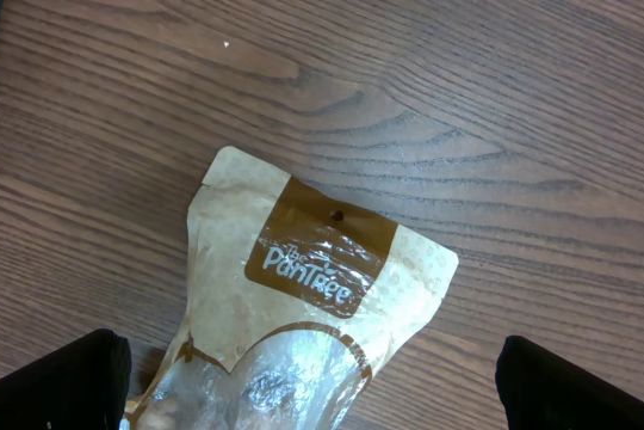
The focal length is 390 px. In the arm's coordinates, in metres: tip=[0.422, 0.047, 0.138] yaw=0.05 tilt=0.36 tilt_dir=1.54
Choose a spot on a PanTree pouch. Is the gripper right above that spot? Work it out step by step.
PanTree pouch: at (317, 281)
Going straight down, the gripper lands at: (302, 256)
Offset right in the image ≈ 0.008 m
Offset up in the image ≈ -0.014 m
Image right, in the arm's axes = (cos(yaw), sin(yaw)) = (cos(0.05), sin(0.05)) = (0.999, 0.050)
Image up, in the arm's axes = (-sin(yaw), cos(yaw)) = (-0.050, 0.999)
Move = offset right × image right + offset up × image up = 0.008 × (0.999, 0.050) + (-0.014) × (-0.050, 0.999) = (0.009, -0.014) m
New position = tip + move = (0.422, 0.047) + (0.009, -0.014) = (0.431, 0.033) m
Length of the move = √(0.009² + (-0.014)²) = 0.017 m
Lined up (within 0.02 m)? 0.017 < 0.02, so yes
